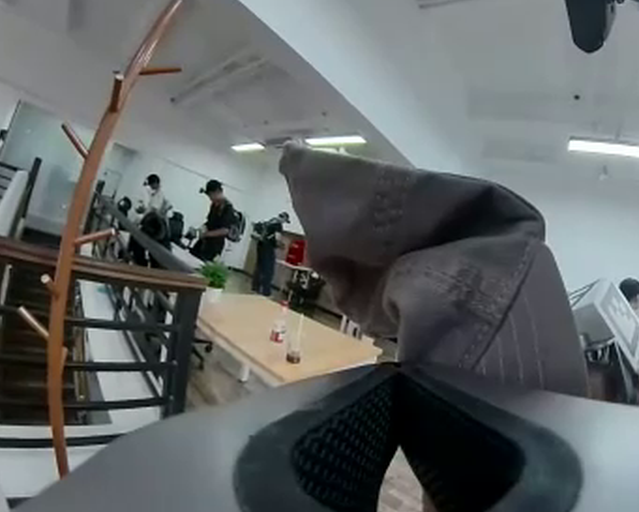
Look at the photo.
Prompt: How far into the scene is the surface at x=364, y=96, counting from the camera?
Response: approximately 152 cm

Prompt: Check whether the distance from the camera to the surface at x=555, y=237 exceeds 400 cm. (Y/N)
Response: N

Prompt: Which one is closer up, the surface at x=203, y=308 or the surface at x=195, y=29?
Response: the surface at x=203, y=308

